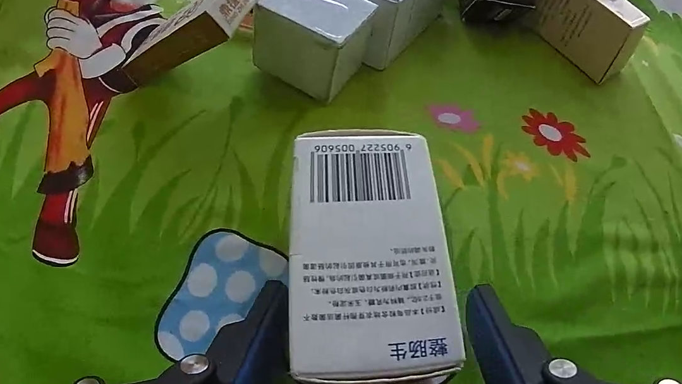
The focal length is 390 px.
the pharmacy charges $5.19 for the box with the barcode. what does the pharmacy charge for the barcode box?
$5.19

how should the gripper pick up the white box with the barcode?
squeeze it gently by its two long sides so the thin cardboard doesn't get crushed.

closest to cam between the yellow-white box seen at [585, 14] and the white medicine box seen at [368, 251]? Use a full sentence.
Of the yellow-white box seen at [585, 14] and the white medicine box seen at [368, 251], the camera is closer to the white medicine box.

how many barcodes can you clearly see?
just one

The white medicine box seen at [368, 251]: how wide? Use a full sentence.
From the image, the width of the white medicine box seen at [368, 251] is estimated at 3.9 centimetres.

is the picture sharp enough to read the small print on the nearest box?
not really, the small print is soft and blurry.

